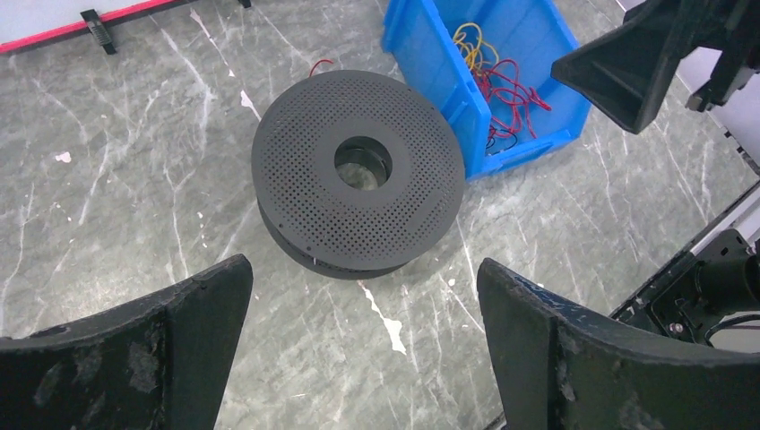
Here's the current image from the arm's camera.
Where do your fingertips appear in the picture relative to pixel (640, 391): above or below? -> above
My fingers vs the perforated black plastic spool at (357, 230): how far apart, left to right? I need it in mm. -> left: 14 mm
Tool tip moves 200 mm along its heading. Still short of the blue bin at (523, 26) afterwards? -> yes
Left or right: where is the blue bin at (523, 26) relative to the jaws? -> right
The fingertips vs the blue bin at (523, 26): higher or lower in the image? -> lower
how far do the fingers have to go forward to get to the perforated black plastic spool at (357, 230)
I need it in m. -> 0.124 m
